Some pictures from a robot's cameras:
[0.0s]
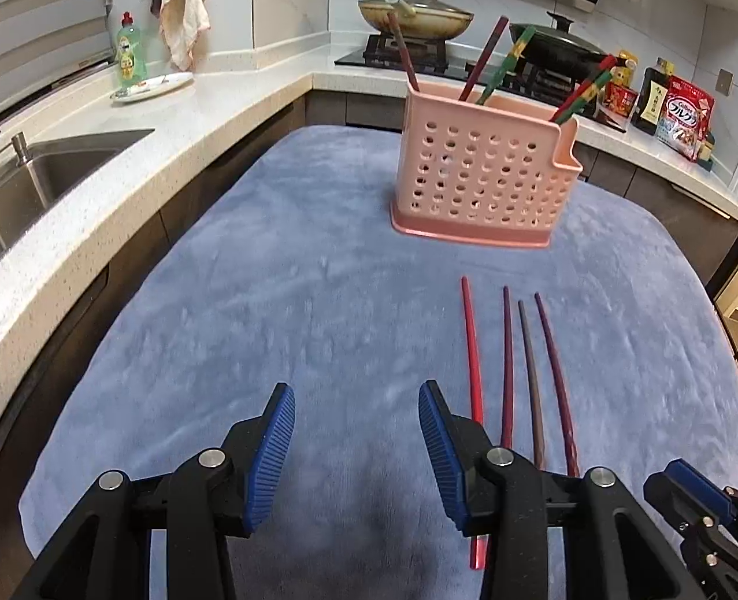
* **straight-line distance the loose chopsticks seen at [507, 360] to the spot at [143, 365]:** 0.28m
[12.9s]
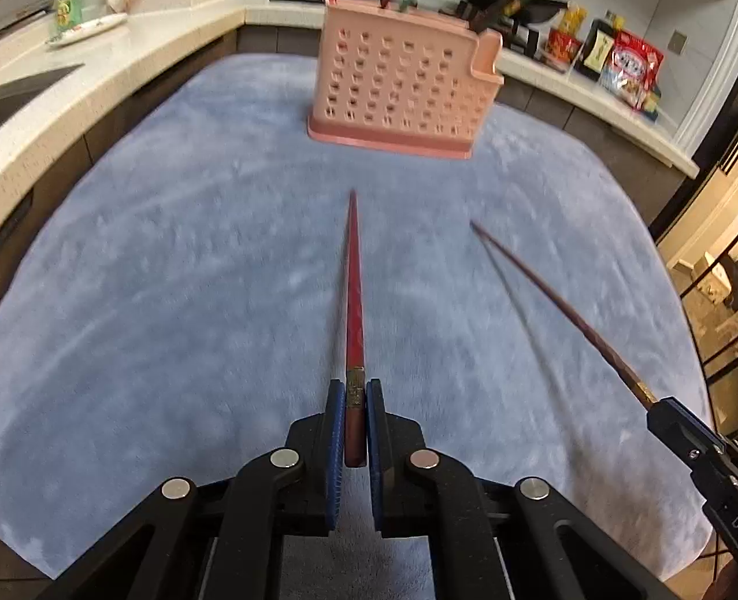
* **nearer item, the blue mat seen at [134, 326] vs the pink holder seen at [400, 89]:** the blue mat
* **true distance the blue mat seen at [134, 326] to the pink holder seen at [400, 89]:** 0.30m
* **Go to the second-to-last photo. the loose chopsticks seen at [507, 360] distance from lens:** 0.26m
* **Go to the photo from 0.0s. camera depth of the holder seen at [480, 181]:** 0.31m
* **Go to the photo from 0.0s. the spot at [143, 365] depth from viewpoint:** 0.23m
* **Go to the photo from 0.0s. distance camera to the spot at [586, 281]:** 0.34m
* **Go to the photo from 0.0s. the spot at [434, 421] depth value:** 0.10m
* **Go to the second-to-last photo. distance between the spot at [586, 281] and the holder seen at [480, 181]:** 0.17m
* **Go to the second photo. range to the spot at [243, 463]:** 0.16m
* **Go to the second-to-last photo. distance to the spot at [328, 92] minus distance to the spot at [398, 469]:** 0.49m
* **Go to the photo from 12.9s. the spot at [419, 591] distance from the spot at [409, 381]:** 0.12m
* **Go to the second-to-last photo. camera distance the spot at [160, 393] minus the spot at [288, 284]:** -0.08m
